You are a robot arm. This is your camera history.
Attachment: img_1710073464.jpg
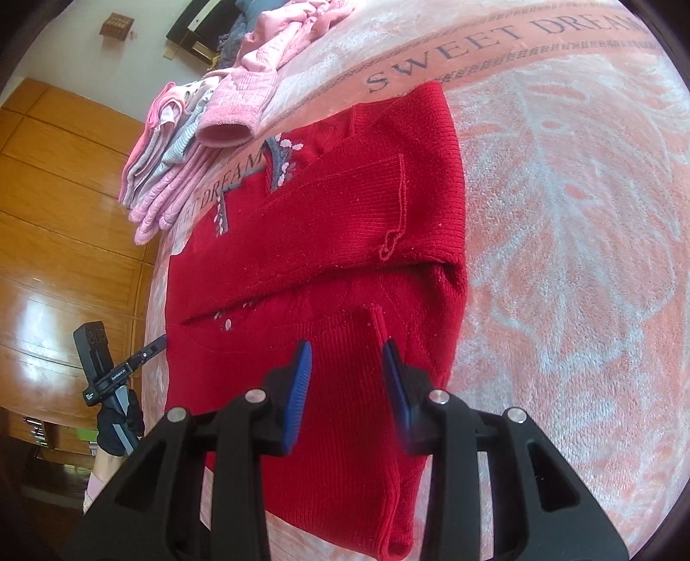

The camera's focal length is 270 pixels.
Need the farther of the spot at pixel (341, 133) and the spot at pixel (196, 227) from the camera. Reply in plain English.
The spot at pixel (196, 227) is the farther one.
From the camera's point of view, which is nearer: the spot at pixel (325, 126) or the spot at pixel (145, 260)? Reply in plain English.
The closer one is the spot at pixel (325, 126).
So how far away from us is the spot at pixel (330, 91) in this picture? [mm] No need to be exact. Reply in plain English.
Close to 271 mm.
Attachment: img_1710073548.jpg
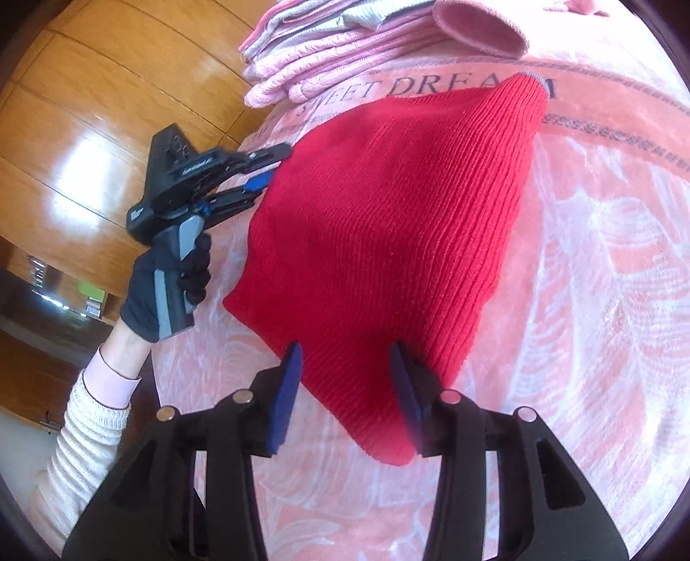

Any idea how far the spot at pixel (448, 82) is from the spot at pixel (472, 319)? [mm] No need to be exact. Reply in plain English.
The distance is about 252 mm.
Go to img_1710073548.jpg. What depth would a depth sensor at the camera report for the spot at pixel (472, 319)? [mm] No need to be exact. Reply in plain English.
109 mm from the camera.
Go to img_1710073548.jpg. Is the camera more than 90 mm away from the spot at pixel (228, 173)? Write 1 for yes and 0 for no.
1
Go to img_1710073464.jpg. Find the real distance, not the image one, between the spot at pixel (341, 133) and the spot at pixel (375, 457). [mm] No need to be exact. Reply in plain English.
roughly 258 mm
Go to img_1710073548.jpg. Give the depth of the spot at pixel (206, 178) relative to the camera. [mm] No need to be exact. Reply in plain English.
Around 191 mm.
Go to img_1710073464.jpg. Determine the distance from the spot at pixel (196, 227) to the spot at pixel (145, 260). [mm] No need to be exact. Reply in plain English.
Close to 1518 mm.
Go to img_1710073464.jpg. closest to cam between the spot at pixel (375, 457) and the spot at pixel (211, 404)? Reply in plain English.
the spot at pixel (375, 457)
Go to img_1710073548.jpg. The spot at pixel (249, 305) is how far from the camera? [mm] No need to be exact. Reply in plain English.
I'd say 230 mm.
